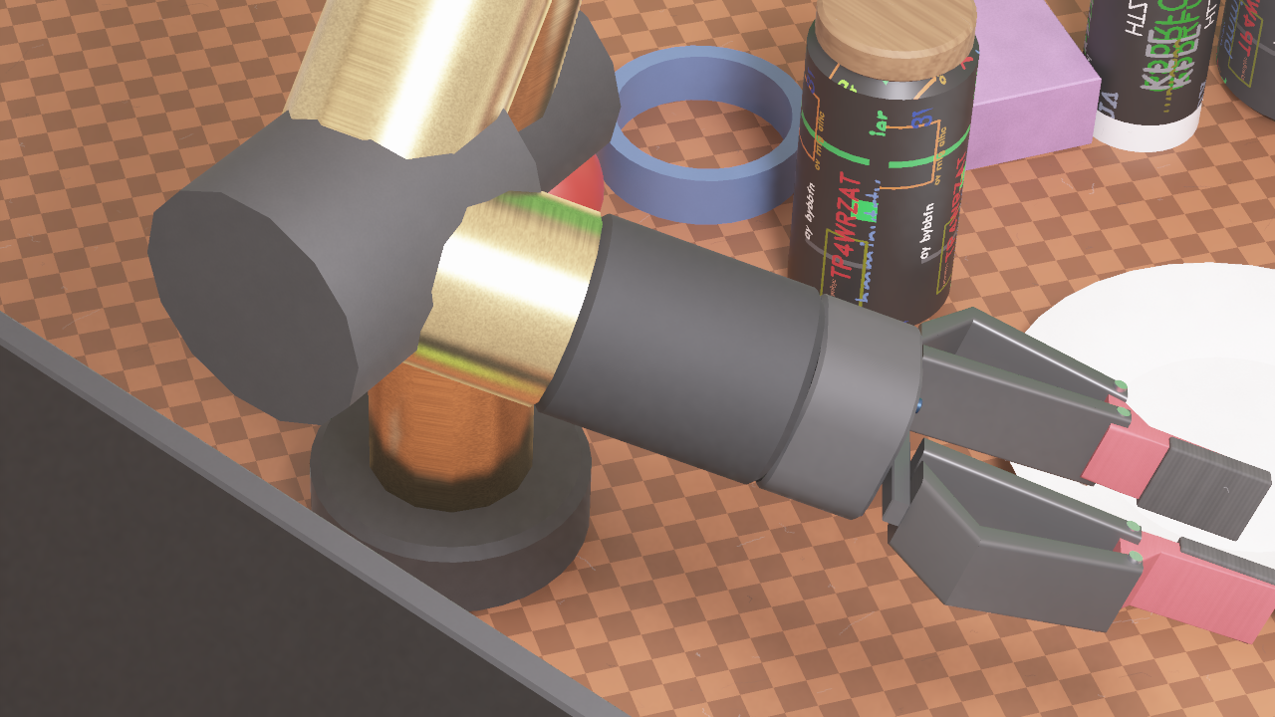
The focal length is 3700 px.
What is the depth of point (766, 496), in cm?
144.5
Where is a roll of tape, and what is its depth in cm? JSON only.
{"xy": [697, 185], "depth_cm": 154.8}
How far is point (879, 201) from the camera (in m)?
1.460
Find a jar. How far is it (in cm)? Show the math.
Position in the image: (884, 151)
Endpoints: (797, 150), (966, 164)
Size in pixels = √((966 − 797)² + (164 − 150)²) = 170 px
Real size ≈ 6.7 cm
Depth = focal length × real size ÷ size in pixels = 3700 × 6.7 ÷ 170 = 145.8 cm
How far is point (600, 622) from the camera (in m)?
1.392
